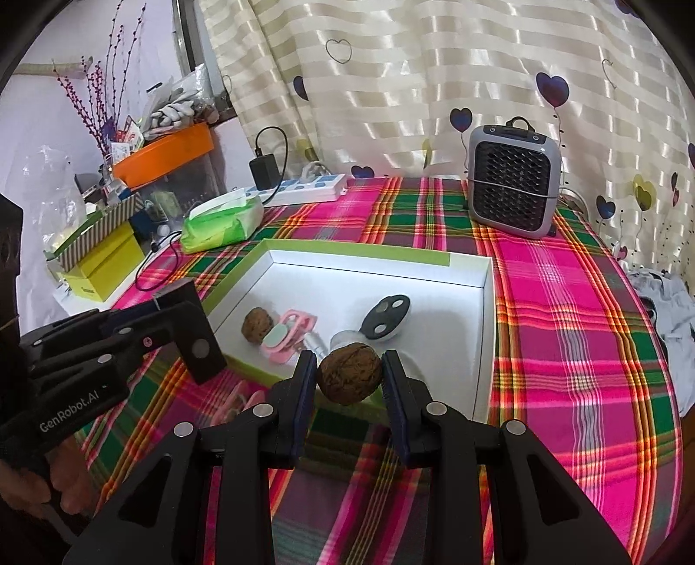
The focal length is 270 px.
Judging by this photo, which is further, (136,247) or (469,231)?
(136,247)

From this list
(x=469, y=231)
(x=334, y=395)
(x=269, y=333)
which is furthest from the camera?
(x=469, y=231)

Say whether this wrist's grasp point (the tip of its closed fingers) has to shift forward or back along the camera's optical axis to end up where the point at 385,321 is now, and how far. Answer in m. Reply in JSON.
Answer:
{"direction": "forward", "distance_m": 0.063}

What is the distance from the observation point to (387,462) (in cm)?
13.7

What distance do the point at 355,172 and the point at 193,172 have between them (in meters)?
0.379

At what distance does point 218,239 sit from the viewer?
366mm

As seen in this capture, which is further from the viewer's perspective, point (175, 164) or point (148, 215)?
point (148, 215)

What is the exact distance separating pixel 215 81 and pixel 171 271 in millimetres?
539

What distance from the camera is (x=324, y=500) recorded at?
0.405 ft

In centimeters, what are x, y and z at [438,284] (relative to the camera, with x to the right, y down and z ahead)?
(8.6, -0.6, 23.9)

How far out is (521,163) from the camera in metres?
0.224

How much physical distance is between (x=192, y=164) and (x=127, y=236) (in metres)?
0.226

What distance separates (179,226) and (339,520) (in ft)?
2.042

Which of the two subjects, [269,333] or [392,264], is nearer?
[269,333]

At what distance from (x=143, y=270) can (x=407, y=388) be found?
512 mm

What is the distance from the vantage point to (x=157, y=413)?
178 mm

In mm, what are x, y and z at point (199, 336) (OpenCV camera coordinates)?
(-87, 27, 140)

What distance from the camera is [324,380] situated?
0.109 m

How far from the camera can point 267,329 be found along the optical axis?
214 millimetres

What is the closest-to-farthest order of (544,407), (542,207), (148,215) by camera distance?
(544,407) → (542,207) → (148,215)

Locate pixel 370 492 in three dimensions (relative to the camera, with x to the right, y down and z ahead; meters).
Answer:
(0.014, 0.118, 0.124)

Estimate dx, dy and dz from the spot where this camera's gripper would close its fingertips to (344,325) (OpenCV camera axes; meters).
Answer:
(-0.002, -0.008, 0.095)

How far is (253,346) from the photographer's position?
223mm

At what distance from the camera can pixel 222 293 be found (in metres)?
0.248

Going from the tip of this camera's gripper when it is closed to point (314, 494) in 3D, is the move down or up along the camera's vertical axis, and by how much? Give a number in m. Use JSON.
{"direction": "down", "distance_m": 0.086}

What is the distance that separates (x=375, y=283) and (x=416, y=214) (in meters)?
0.162

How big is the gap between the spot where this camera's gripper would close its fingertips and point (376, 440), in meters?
0.063
